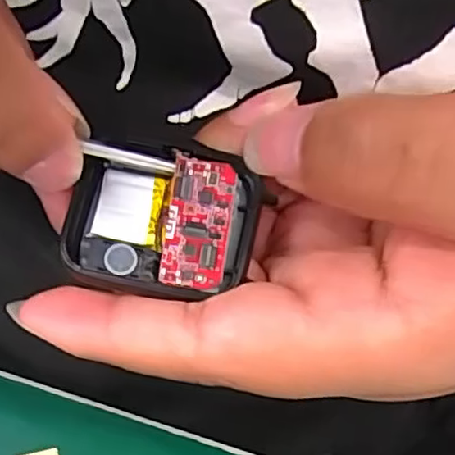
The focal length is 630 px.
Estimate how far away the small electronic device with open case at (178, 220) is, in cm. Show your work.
Edge pixels: (64, 220), (259, 220)
True size ~ 4.6 cm
Apparent size = 259 - 64 = 195 px
Depth = focal length * true size / apparent size = 630 * 4.6 / 195 = 14.9 cm
